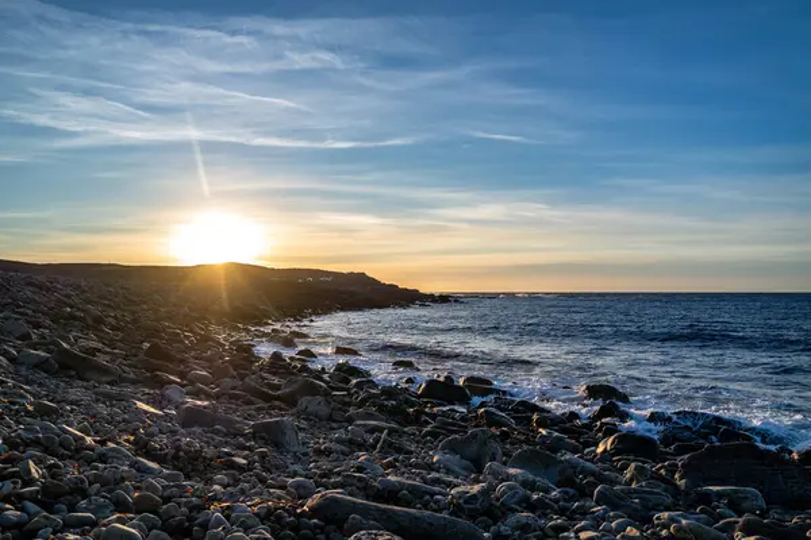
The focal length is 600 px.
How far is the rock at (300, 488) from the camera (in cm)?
600.6
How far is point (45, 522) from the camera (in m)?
4.13
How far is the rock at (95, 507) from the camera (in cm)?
459.4
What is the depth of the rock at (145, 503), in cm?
485.2
